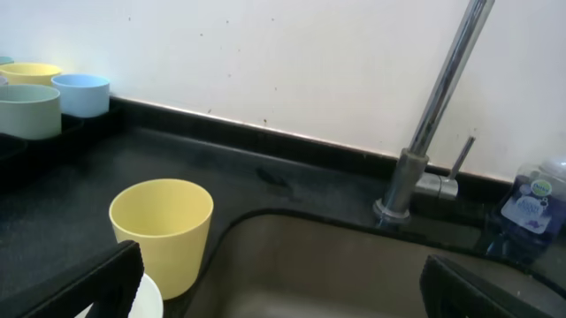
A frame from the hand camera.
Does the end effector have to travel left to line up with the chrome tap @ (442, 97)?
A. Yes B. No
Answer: B
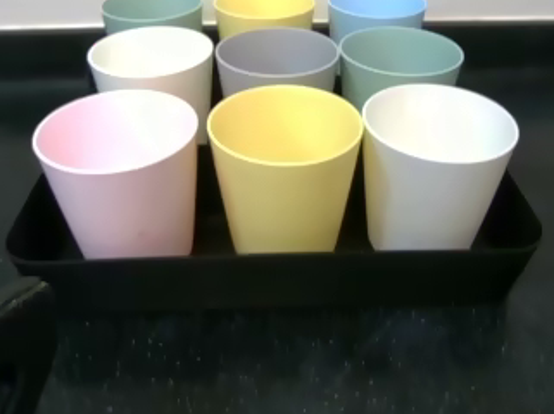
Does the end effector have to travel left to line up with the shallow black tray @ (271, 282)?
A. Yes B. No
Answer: A
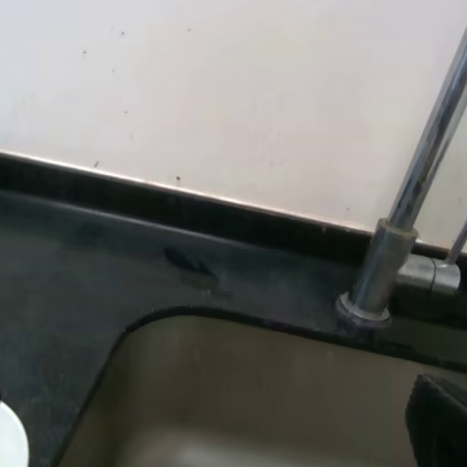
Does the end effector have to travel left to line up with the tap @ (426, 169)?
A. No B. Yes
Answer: A
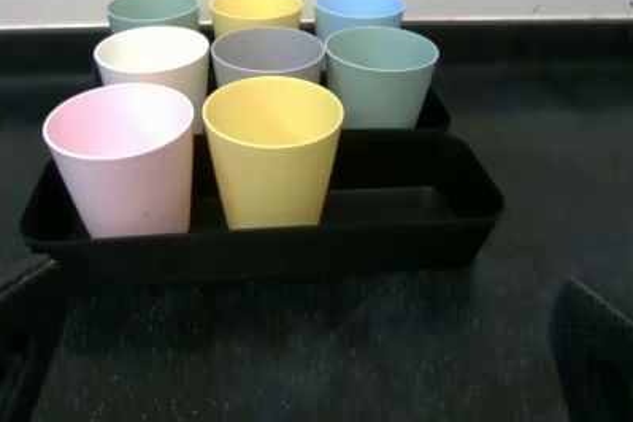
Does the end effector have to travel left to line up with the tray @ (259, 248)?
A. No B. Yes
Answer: B
